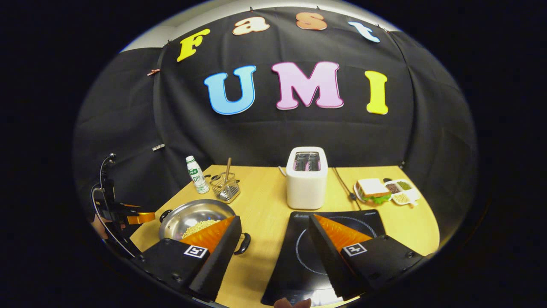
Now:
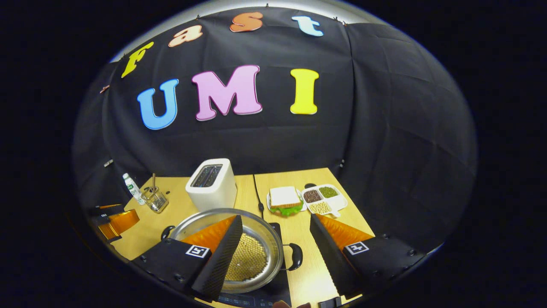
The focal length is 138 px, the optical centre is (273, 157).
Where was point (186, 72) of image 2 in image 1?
[263, 60]
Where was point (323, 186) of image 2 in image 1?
[399, 180]
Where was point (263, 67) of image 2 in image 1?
[342, 66]
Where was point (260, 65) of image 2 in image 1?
[339, 63]
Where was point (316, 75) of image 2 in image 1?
[385, 78]
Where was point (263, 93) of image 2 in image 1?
[343, 90]
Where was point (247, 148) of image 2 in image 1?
[326, 141]
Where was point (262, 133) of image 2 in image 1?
[342, 128]
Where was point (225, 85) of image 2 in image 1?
[308, 78]
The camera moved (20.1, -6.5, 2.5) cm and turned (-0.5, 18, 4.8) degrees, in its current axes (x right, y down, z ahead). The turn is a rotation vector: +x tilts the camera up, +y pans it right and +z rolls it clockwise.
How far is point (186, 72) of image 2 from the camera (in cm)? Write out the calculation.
Same point in image 1: (263, 60)
Lens distortion: too large to triangulate
Depth by eye ≈ 52.2 cm
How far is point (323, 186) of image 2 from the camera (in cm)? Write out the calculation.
Same point in image 1: (399, 180)
Lens distortion: too large to triangulate
Depth by eye ≈ 54.1 cm
